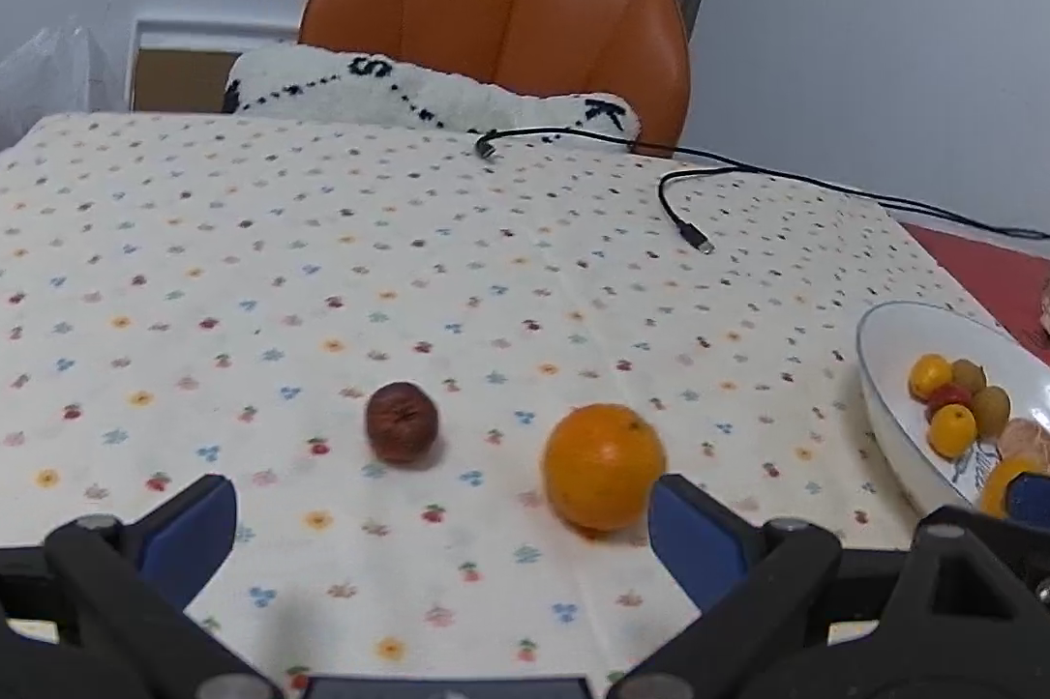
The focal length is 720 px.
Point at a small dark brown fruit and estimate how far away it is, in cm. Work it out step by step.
Position in the image: (403, 416)
Edges: (401, 382), (401, 464)
Size in pixels = 464 - 382 = 82 px
True size ≈ 2.8 cm
Distance = focal length · true size / size in pixels = 720 · 2.8 / 82 = 24.6 cm
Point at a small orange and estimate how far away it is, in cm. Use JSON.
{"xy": [929, 371], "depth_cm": 31.5}
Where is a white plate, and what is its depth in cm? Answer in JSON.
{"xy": [897, 333], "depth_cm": 33.1}
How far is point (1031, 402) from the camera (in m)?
0.31
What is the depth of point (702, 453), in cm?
27.2
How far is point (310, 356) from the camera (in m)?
0.28
